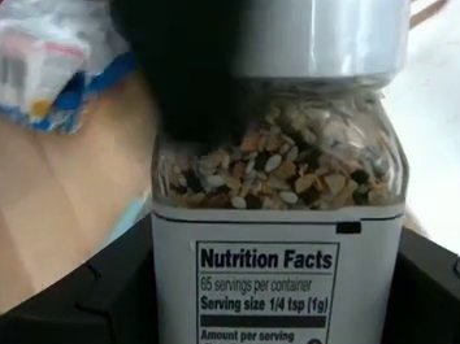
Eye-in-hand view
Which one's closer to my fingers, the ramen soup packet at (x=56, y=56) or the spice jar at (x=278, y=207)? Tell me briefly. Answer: closer: the spice jar
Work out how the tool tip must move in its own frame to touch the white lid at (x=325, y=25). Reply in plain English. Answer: 0.2 centimeters to the right, 5.3 centimeters up and 3.9 centimeters back from the fingertips.
